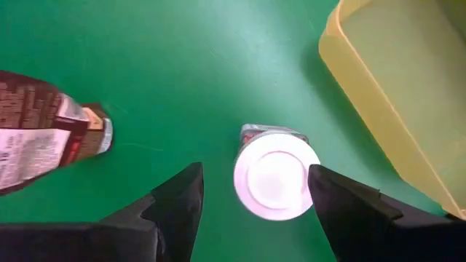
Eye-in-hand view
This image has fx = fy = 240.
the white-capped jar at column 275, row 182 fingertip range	0.4 inches.
